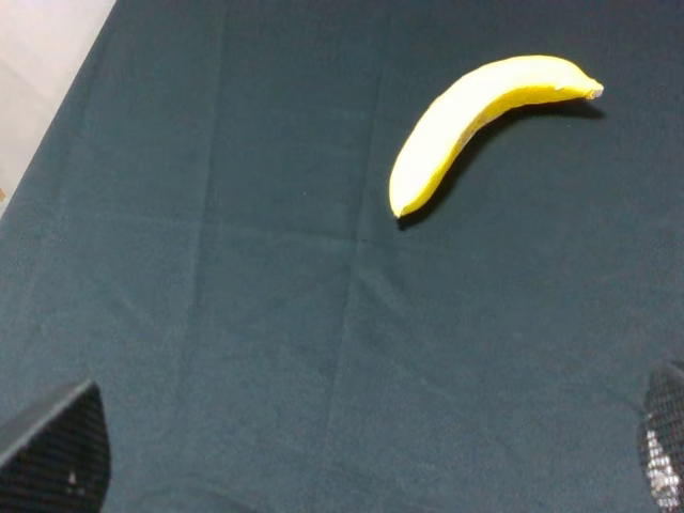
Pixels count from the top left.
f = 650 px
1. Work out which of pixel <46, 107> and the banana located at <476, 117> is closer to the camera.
the banana located at <476, 117>
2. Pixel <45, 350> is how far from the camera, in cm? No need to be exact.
38 centimetres
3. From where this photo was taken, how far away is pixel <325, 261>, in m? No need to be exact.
0.42 metres
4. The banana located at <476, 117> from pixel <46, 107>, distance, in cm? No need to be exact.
67 centimetres
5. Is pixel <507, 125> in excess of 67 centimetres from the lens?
no
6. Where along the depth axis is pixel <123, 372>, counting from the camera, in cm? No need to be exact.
37 centimetres
